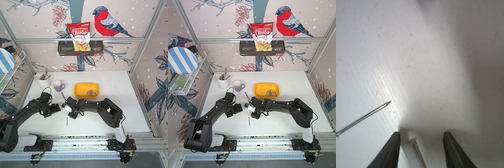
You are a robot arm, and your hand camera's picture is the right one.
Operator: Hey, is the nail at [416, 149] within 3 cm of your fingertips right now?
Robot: yes
